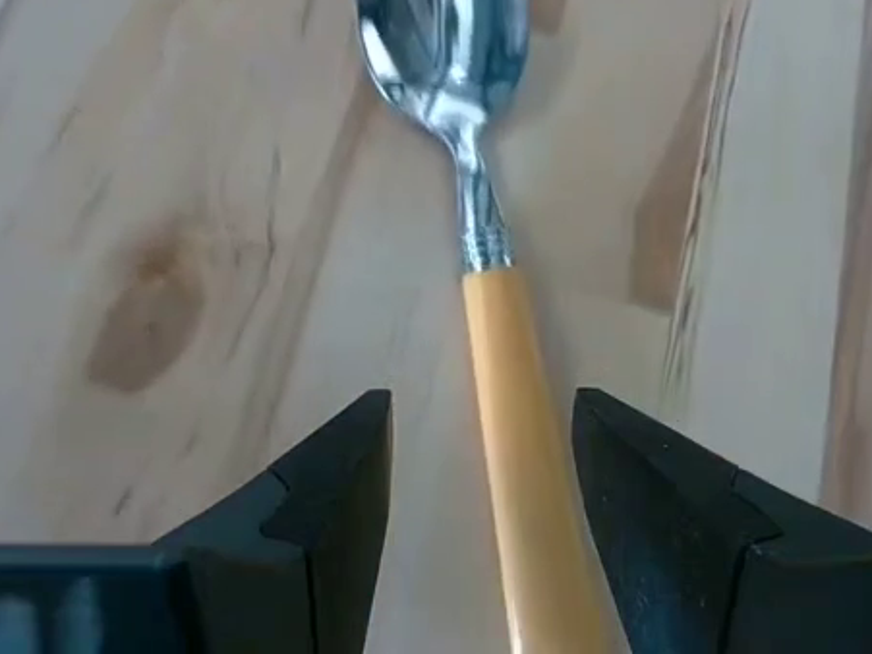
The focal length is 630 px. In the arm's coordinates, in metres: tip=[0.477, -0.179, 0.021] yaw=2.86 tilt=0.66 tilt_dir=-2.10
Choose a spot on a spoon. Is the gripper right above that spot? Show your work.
Spoon: at (439, 4)
Going straight down, the gripper lands at: (458, 435)
Offset right in the image ~ -0.008 m
Offset up in the image ~ 0.091 m
Image right, in the arm's axes = (cos(yaw), sin(yaw)) = (cos(2.86), sin(2.86)) = (-0.961, 0.278)
Image up, in the arm's axes = (-sin(yaw), cos(yaw)) = (-0.278, -0.961)
Move = offset right * image right + offset up * image up = -0.008 * (-0.961, 0.278) + 0.091 * (-0.278, -0.961) = (-0.018, -0.090) m
Goal = tip + move = (0.477, -0.179) + (-0.018, -0.090) = (0.459, -0.269) m
Length of the move = sqrt((-0.018)**2 + (-0.090)**2) = 0.092 m
Lined up (within 0.02 m)? 0.092 >= 0.02, so no
